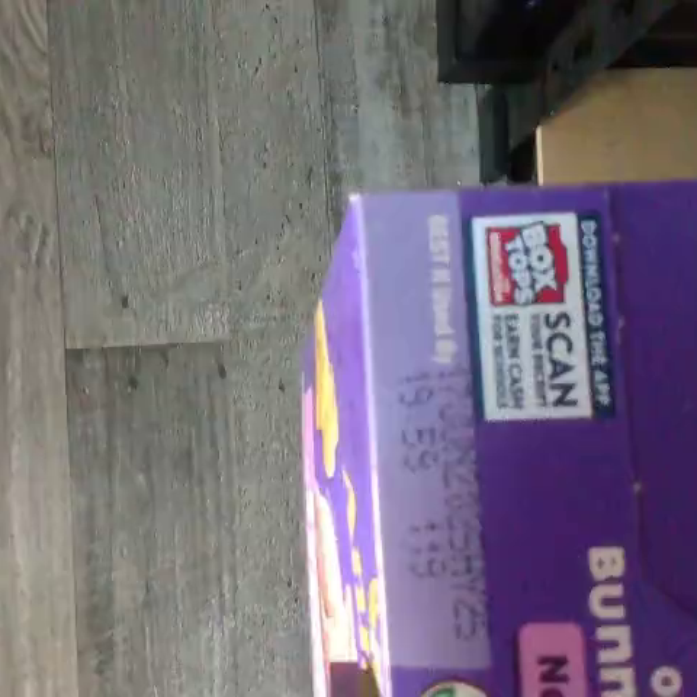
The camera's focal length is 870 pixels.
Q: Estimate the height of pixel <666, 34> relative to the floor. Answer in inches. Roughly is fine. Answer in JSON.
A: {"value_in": 5}
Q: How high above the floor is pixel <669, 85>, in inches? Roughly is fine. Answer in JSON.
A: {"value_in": 3}
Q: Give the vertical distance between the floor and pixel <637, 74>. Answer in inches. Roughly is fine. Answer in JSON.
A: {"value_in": 3}
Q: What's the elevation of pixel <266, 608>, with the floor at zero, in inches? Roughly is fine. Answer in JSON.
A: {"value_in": 0}
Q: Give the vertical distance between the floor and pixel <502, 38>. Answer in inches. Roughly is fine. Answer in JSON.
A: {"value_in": 2}
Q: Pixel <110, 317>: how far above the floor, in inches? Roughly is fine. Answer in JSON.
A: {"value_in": 0}
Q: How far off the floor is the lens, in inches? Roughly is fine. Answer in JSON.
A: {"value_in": 18}
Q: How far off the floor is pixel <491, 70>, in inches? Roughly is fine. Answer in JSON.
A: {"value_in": 1}
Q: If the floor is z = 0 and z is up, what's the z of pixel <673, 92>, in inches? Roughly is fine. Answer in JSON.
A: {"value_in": 3}
